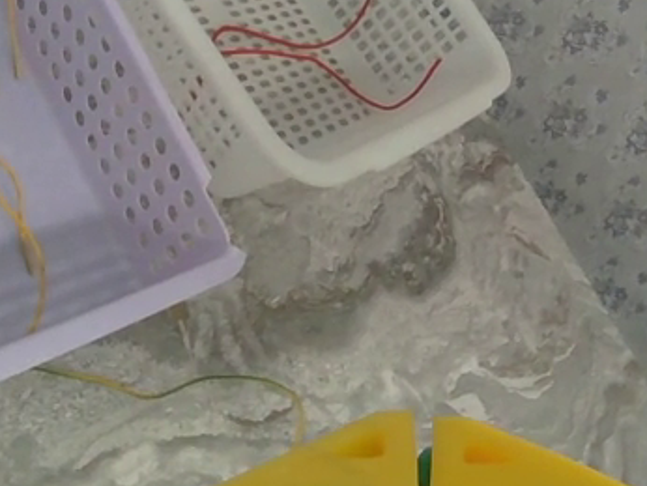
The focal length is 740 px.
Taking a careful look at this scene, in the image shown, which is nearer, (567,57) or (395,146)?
(395,146)

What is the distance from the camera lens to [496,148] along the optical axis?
66.5 cm

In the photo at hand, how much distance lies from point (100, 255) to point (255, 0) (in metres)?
0.25

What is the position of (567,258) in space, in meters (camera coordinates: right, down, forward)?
(0.224, 0.015, 0.657)

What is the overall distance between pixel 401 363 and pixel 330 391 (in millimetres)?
63

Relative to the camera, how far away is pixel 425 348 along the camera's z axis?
504 millimetres

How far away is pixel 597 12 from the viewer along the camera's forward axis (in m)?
0.65

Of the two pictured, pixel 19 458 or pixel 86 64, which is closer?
pixel 19 458

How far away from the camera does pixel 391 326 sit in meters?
0.49

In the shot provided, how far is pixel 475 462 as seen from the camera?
0.08 m

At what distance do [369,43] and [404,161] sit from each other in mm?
97

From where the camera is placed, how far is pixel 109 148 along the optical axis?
0.38 meters

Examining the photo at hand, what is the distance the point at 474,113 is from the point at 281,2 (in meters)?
0.19

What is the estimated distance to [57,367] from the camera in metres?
0.36

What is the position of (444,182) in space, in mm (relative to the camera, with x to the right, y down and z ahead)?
(100, -50, 597)

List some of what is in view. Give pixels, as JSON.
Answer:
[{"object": "red cable", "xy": [273, 53]}]

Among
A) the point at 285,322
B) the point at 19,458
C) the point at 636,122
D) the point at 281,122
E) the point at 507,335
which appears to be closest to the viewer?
the point at 19,458

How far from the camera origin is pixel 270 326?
0.44 meters
